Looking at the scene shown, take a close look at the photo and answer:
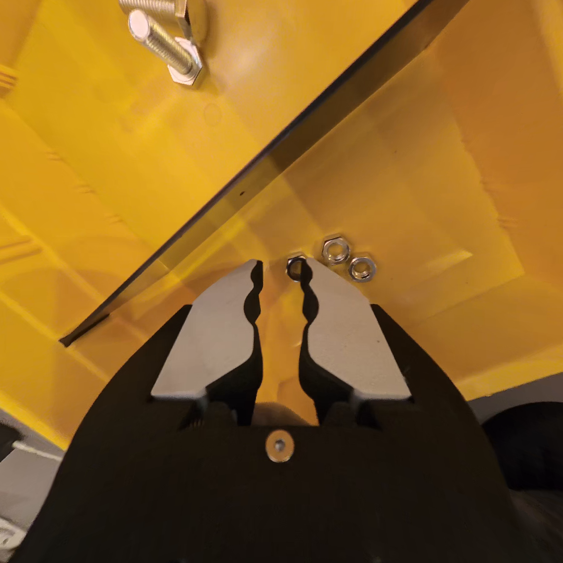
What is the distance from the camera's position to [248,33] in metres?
0.11

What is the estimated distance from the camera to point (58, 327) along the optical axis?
106 millimetres

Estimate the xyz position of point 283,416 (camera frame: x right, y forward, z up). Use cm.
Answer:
(0.1, 8.4, -4.8)

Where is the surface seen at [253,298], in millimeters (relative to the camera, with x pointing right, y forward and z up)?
(-12, 101, -7)

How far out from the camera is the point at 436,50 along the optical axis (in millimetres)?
99

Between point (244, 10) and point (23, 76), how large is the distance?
12.7 cm

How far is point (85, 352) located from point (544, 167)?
20.5 cm

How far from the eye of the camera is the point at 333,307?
0.09m

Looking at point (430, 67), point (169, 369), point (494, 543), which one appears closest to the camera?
point (494, 543)

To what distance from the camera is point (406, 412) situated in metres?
0.06

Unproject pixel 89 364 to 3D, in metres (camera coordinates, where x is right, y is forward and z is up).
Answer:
(-0.089, 0.109, -0.038)

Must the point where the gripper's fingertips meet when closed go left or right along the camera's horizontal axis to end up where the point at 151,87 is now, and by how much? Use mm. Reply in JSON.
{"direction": "left", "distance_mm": 68}

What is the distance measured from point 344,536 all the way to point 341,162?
13.8 centimetres

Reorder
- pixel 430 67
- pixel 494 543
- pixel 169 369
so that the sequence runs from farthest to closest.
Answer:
pixel 430 67, pixel 169 369, pixel 494 543

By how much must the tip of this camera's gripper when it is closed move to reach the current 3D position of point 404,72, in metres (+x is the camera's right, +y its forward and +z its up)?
(0.055, -0.036, 0.084)

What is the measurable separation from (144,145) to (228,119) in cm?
5.2

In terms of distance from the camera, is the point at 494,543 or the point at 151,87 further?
the point at 151,87

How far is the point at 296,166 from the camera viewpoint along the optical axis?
0.422ft

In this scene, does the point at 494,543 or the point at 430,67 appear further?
the point at 430,67

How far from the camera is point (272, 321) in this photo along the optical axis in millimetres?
175

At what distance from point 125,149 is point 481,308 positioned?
22.8 centimetres

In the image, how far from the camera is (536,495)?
191 mm

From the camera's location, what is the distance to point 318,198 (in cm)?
13.5

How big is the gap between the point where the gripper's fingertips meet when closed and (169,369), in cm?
8.9

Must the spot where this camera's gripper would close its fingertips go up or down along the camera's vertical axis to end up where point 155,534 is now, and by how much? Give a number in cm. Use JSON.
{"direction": "down", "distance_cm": 5.2}
